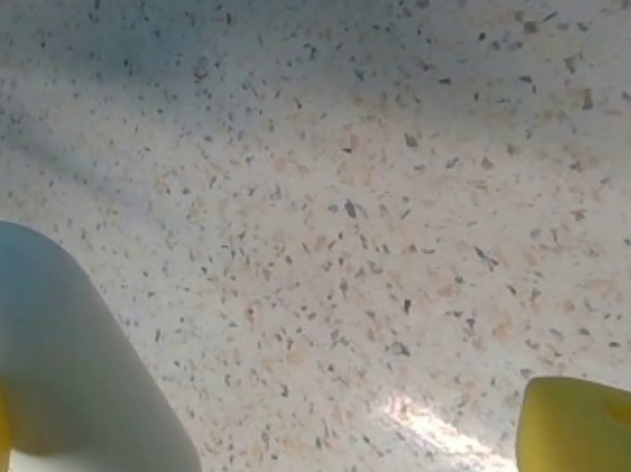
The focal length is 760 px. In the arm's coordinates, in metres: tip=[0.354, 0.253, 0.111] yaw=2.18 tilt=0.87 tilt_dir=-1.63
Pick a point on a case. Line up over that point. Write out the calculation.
Case: pixel (24, 407)
Going straight down, the gripper lands at: (571, 300)
Offset right in the picture: about -0.022 m
Offset up in the picture: about 0.000 m
Picture right, in the arm's axes = (cos(yaw), sin(yaw)) = (cos(2.18), sin(2.18)) = (-0.572, 0.820)
Picture up, in the arm's axes = (-sin(yaw), cos(yaw)) = (-0.820, -0.572)
Move = offset right * picture right + offset up * picture up = -0.022 * (-0.572, 0.820) + 0.000 * (-0.820, -0.572) = (0.013, -0.018) m
New position = tip + move = (0.354, 0.253) + (0.013, -0.018) = (0.367, 0.235) m
Length of the move = sqrt(0.013^2 + (-0.018)^2) = 0.022 m
Lined up before moving (within 0.02 m)? 0.022 >= 0.02, so no
